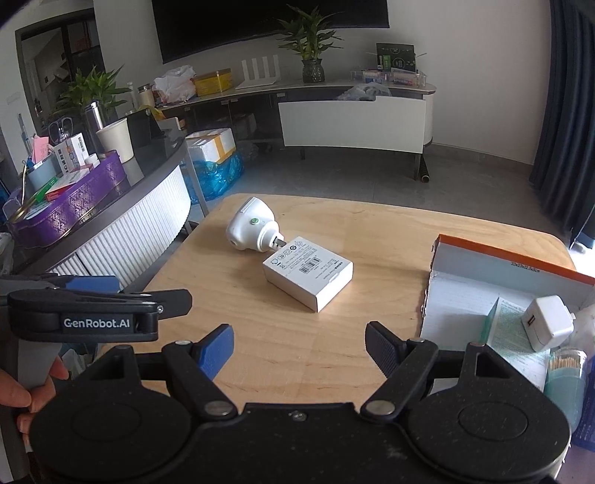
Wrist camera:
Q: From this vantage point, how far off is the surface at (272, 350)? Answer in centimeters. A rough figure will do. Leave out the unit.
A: 24
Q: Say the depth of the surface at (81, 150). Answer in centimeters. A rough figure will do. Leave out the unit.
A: 44
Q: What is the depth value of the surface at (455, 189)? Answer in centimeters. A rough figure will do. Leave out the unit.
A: 111
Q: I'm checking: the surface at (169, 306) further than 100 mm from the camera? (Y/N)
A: Y.
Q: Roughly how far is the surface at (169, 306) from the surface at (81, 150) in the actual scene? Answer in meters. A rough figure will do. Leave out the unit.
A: 0.56
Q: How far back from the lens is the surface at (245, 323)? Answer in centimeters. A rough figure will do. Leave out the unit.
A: 27
